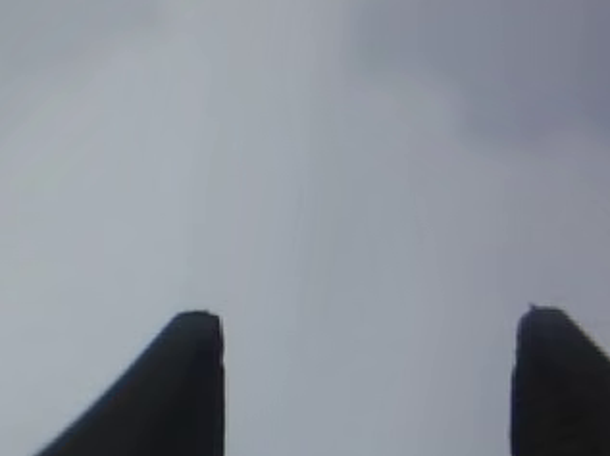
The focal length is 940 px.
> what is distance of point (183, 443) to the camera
9.9 centimeters
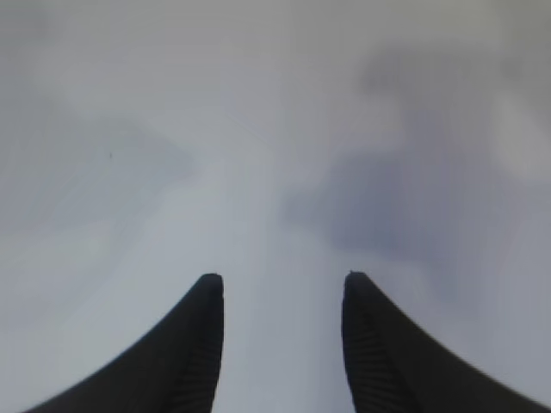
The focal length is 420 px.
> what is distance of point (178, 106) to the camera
28.8 centimeters
